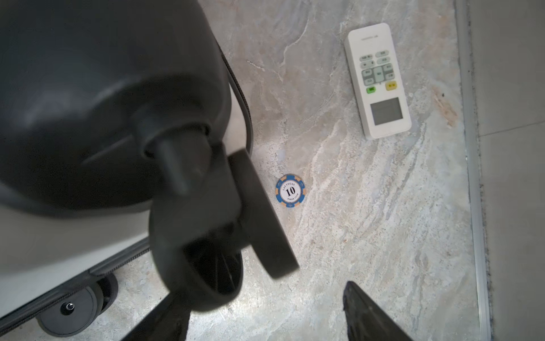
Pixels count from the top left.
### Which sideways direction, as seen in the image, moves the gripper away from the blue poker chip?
left

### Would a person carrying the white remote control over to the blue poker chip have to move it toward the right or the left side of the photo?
left

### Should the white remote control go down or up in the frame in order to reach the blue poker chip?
down

